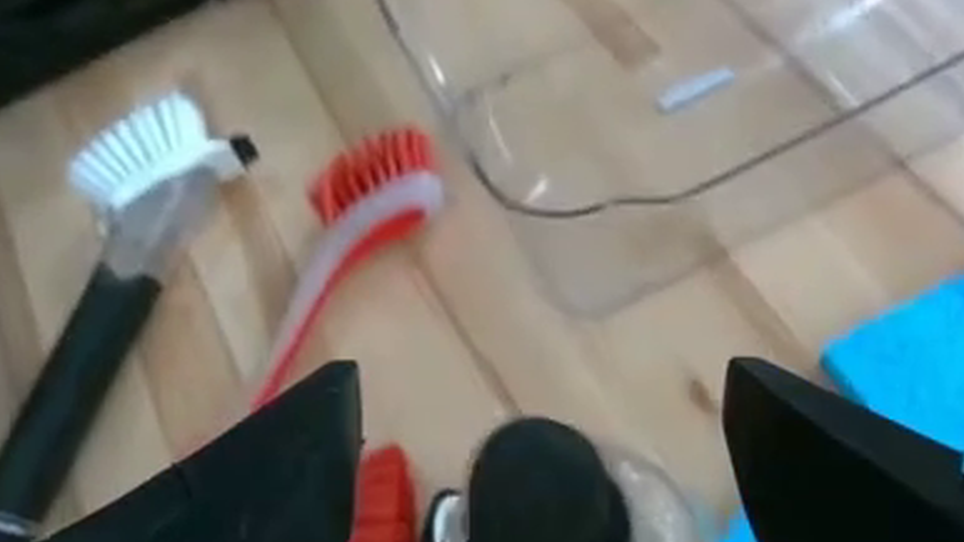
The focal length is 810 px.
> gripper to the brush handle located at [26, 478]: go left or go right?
left
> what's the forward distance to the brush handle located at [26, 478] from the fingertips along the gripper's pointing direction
roughly 19.6 cm
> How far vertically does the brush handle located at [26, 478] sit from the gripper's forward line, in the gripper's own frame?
14.9 cm down
